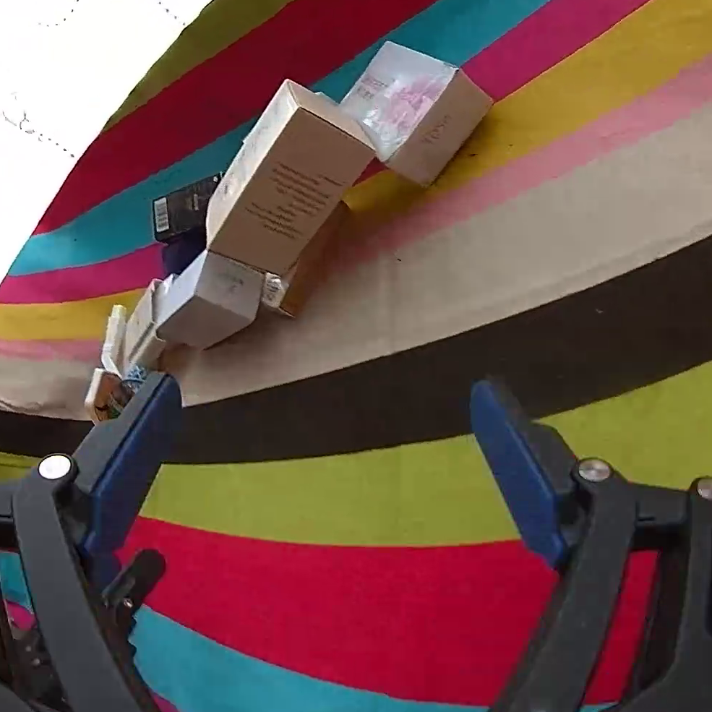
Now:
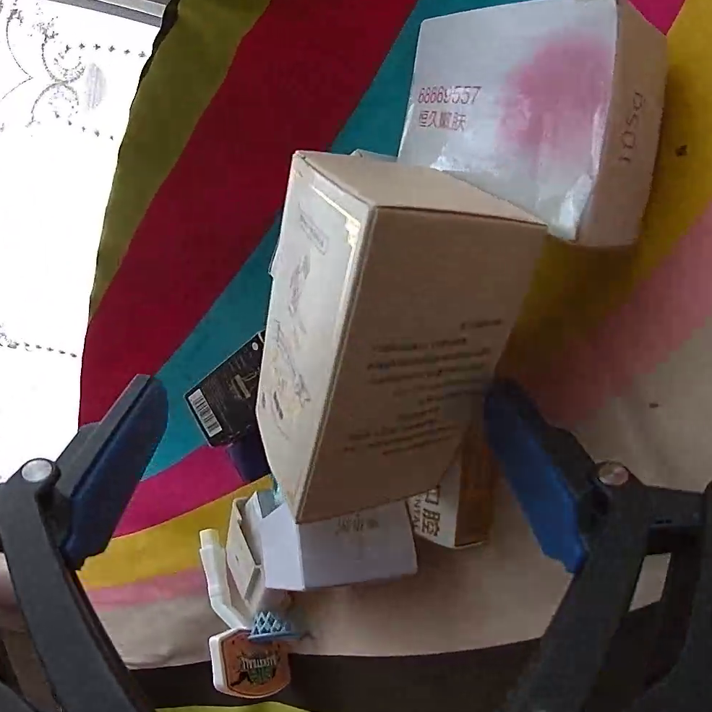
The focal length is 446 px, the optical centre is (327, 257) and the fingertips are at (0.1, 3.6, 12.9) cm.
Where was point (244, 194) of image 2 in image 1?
[247, 91]
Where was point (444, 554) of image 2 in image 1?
[270, 319]
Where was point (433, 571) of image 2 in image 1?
[259, 335]
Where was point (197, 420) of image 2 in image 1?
[153, 218]
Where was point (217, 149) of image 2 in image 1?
[243, 57]
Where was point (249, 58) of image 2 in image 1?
[289, 14]
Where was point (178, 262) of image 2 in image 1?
[187, 115]
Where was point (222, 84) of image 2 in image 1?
[266, 21]
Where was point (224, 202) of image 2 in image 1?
[233, 90]
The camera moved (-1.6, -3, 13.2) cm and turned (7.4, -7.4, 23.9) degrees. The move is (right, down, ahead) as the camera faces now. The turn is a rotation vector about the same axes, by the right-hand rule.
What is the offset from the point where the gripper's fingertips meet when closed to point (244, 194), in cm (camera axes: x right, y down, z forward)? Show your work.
In image 1: (247, 91)
Lens distortion: too large to triangulate
Depth ≈ 23.7 cm
Right of the camera = (x − centre x) × depth ÷ focal length = (244 − 327) × 23.7 ÷ 446 = -4.4 cm
Down from the camera = (y − centre y) × depth ÷ focal length = (194 − 257) × 23.7 ÷ 446 = -3.3 cm
Offset = (right, down, depth) − fingertips = (-4.4, -3.3, 23.7) − (0.1, 3.6, 12.9) = (-4.5, -6.9, 10.8) cm
Between the fingers? no
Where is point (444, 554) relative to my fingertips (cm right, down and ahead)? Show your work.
In image 1: (270, 319)
Lens distortion: too large to triangulate
Depth ≈ 13.5 cm
Right of the camera ≈ 4.4 cm
Down from the camera ≈ 11.1 cm
Offset = (right, down, depth) − fingertips = (4.4, 11.1, 13.5) − (0.1, 3.6, 12.9) = (4.3, 7.5, 0.6) cm
Between the fingers? no
